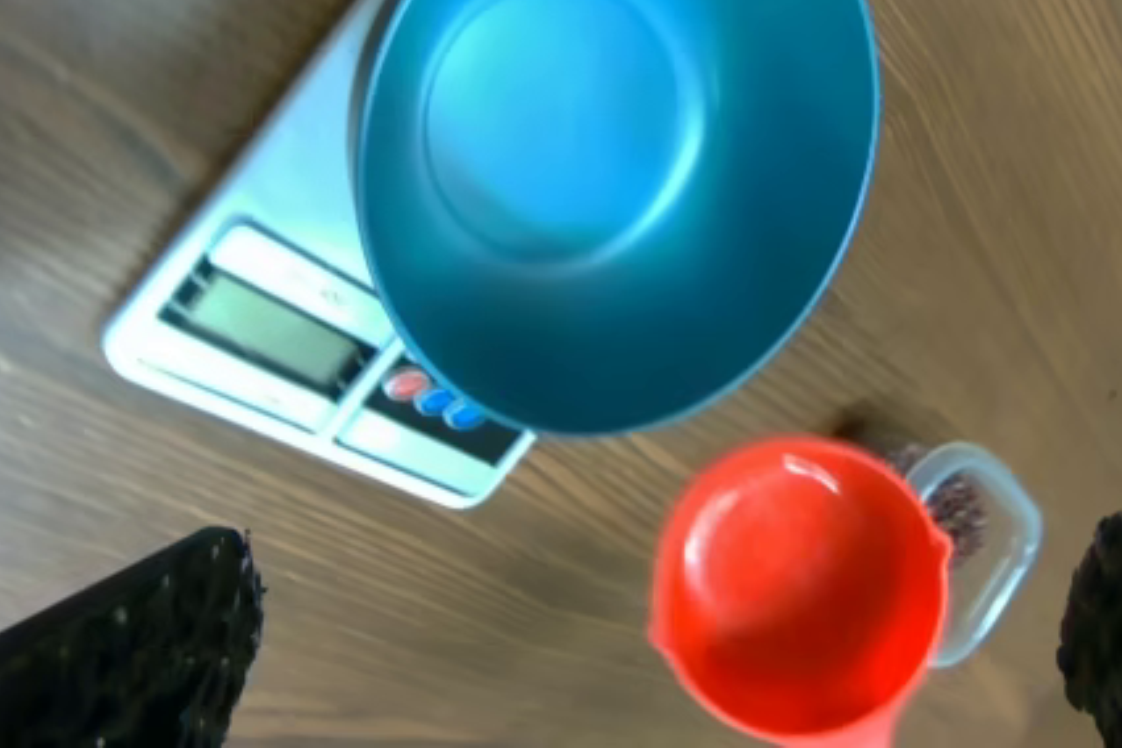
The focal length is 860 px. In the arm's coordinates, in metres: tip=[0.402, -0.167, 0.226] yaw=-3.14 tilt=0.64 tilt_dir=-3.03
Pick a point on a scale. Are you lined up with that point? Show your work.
Scale: at (248, 330)
Where the gripper would land if it went straight down: (246, 164)
Gap right in the picture ≈ -0.008 m
Gap up in the picture ≈ -0.054 m
Picture right, in the arm's axes = (cos(yaw), sin(yaw)) = (cos(-3.14), sin(-3.14)) = (-1.000, -0.002)
Picture up, in the arm's axes = (-sin(yaw), cos(yaw)) = (0.002, -1.000)
Move = gap right × picture right + gap up × picture up = -0.008 × (-1.000, -0.002) + (-0.054) × (0.002, -1.000) = (0.008, 0.054) m
Goal = tip + move = (0.402, -0.167) + (0.008, 0.054) = (0.410, -0.113) m
Distance to move = √(0.008² + 0.054²) = 0.055 m
Lined up (within 0.02 m)? 0.055 ≥ 0.02, so no
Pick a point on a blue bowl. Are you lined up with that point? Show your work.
Blue bowl: at (617, 119)
Where the gripper would land if it went straight down: (246, 164)
Gap right in the picture ≈ 0.116 m
Gap up in the picture ≈ 0.003 m
Picture right, in the arm's axes = (cos(yaw), sin(yaw)) = (cos(-3.14), sin(-3.14)) = (-1.000, -0.002)
Picture up, in the arm's axes = (-sin(yaw), cos(yaw)) = (0.002, -1.000)
Move = gap right × picture right + gap up × picture up = 0.116 × (-1.000, -0.002) + 0.003 × (0.002, -1.000) = (-0.116, -0.003) m
Goal = tip + move = (0.402, -0.167) + (-0.116, -0.003) = (0.286, -0.170) m
Distance to move = √((-0.116)² + (-0.003)²) = 0.116 m
Lined up (within 0.02 m)? 0.116 ≥ 0.02, so no
